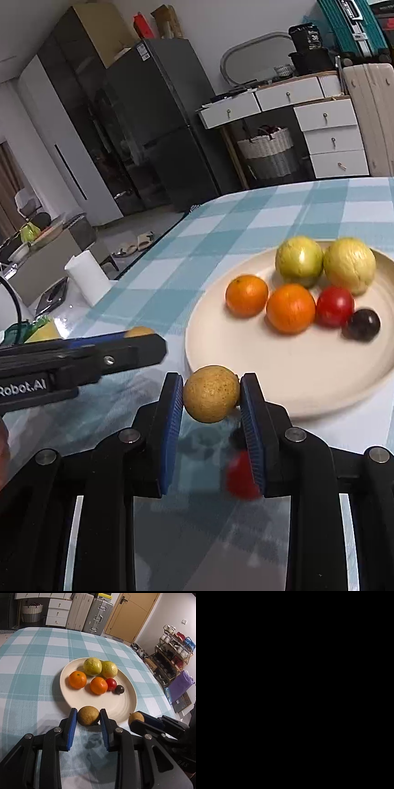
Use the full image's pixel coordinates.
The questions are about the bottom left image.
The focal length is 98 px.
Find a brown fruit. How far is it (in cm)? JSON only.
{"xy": [88, 715], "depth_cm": 10.9}
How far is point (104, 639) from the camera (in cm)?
51.2
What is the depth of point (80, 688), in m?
0.215
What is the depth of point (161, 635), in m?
1.542
